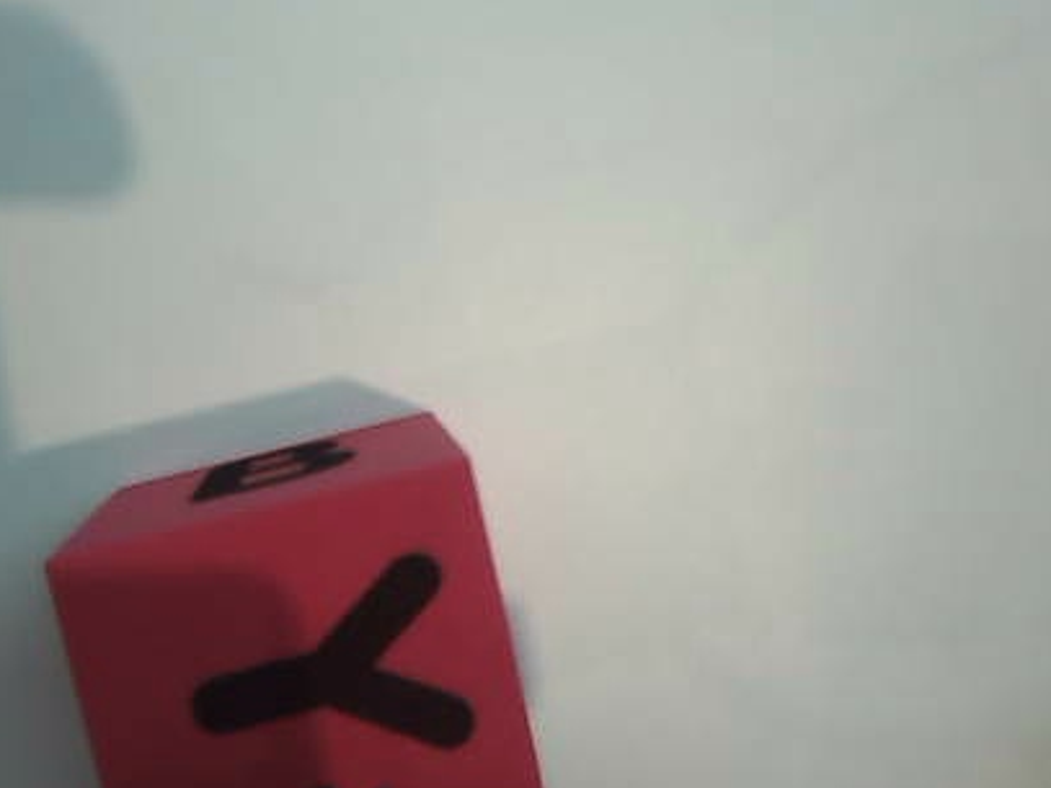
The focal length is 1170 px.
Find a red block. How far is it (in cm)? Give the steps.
Pixel: (282, 618)
Edges: (92, 739), (508, 635)
Size in pixels = sqrt((508 - 92)^2 + (739 - 635)^2) = 429 px
Actual size: about 4.9 cm
Depth = focal length * actual size / size in pixels = 1170 * 4.9 / 429 = 13.4 cm
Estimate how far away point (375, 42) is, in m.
0.18
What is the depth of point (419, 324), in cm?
18.8
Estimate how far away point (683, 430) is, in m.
0.19
